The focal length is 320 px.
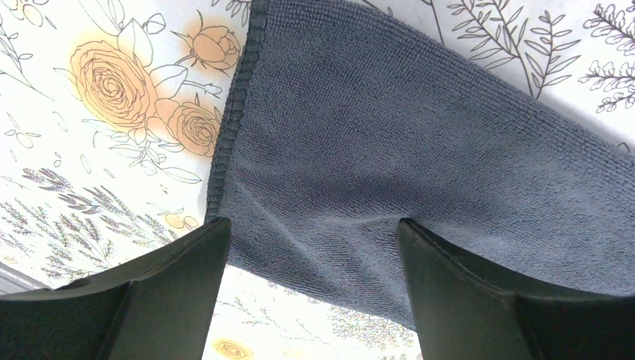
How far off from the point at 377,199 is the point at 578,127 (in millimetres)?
74

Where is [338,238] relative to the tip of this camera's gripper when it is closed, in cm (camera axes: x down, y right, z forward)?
(0.7, 1.2, 0.7)

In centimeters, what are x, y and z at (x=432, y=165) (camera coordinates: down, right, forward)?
(-0.7, 4.4, 12.5)

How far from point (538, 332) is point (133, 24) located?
0.156m

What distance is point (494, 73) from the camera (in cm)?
10.7

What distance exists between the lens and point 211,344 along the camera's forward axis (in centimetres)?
26.7

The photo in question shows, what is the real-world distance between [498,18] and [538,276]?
113 mm

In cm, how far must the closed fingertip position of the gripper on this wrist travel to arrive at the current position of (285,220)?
1.4

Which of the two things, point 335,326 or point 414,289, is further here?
point 335,326

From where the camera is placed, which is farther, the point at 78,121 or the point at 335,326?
the point at 335,326

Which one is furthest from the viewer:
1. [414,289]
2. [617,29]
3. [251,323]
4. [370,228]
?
[251,323]

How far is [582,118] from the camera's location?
0.109 meters

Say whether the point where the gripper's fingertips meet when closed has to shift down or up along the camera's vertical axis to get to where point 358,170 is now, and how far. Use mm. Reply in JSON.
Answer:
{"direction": "up", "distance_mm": 25}

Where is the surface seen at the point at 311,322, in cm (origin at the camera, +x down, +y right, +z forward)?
(9.5, -0.5, 21.7)

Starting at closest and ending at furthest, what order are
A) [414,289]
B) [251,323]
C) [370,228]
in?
1. [414,289]
2. [370,228]
3. [251,323]

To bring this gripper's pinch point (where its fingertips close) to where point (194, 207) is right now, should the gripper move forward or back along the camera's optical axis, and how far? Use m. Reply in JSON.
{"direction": "forward", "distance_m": 0.026}

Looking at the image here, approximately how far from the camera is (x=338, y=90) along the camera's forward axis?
117 mm

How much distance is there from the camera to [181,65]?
0.129 meters

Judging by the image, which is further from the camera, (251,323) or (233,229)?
(251,323)

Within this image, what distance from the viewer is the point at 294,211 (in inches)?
5.82

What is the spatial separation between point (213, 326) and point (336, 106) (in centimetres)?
21.0

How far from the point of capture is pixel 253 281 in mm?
203

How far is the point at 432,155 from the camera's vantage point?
4.84 inches

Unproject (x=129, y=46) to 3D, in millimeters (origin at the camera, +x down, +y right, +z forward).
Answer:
(-55, -77, 129)

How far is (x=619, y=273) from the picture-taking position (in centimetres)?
13.5

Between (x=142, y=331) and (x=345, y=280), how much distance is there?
10.9 centimetres

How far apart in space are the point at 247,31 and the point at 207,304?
0.331ft
